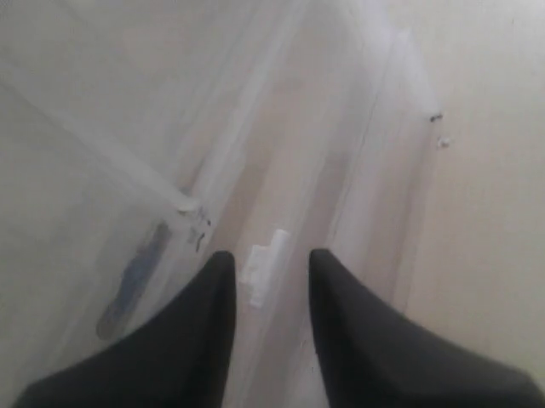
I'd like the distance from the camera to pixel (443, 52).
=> Close to 32.1cm.
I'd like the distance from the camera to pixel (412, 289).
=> Close to 22.4cm.
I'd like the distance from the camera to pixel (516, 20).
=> Close to 30.0cm.
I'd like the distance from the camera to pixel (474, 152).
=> Close to 25.3cm.
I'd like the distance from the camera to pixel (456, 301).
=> Close to 20.9cm.
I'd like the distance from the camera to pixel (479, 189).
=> Close to 23.8cm.
